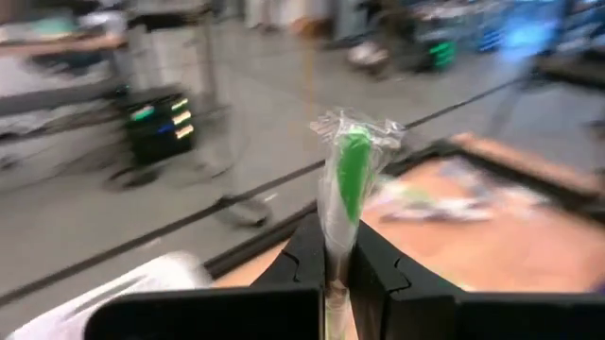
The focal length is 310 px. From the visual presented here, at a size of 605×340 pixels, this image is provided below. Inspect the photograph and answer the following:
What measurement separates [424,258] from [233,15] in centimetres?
672.5

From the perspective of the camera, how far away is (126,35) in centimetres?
218.4

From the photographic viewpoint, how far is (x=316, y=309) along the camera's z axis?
0.116 feet

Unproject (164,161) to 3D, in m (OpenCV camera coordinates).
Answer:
(-1.064, -0.084, 2.316)

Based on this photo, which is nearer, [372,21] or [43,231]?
[43,231]

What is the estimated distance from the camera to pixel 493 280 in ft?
1.325

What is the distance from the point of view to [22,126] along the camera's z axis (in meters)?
2.057

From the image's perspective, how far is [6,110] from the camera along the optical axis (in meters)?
1.842

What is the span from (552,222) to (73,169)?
270.9 cm

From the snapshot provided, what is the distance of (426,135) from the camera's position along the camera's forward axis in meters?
2.781

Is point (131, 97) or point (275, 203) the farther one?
point (131, 97)

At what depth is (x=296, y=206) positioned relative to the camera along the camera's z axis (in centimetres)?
187.5

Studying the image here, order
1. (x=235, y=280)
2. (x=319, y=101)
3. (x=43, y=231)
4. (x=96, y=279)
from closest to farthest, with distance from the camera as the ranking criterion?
(x=235, y=280)
(x=96, y=279)
(x=43, y=231)
(x=319, y=101)

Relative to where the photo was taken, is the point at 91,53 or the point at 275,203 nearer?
the point at 275,203

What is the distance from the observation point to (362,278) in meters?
0.075

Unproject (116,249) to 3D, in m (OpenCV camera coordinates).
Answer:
(-0.967, 0.395, 1.559)

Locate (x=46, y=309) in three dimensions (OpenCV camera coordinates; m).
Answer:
(-1.083, 0.572, 1.270)

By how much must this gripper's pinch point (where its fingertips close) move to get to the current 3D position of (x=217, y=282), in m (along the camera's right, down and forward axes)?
(-0.122, 0.122, 0.283)

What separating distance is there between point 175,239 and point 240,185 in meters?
0.571

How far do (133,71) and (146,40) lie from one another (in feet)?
0.826

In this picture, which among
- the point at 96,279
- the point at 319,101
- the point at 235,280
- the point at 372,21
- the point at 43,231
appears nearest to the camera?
the point at 235,280

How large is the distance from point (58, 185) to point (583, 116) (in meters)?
4.613

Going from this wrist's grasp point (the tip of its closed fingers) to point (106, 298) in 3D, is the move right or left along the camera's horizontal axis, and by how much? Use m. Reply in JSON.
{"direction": "left", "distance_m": 0.198}

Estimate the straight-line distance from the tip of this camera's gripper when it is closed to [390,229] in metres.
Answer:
0.402

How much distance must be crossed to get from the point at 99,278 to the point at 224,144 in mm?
1407

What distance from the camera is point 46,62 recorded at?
2103mm

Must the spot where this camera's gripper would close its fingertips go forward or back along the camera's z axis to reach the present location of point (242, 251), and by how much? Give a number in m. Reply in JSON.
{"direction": "forward", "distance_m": 0.312}
